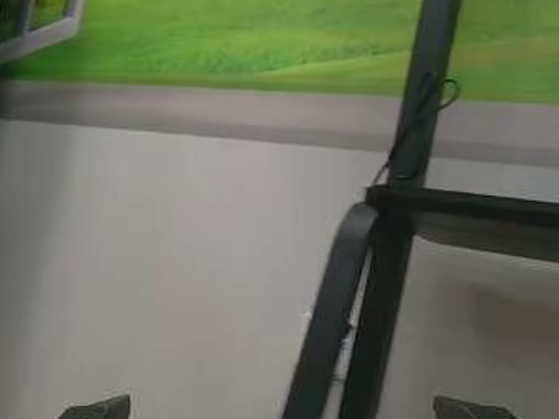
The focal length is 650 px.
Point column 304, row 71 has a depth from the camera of 106 cm.
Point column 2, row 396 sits 123 cm from the camera.
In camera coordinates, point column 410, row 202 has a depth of 64 cm.
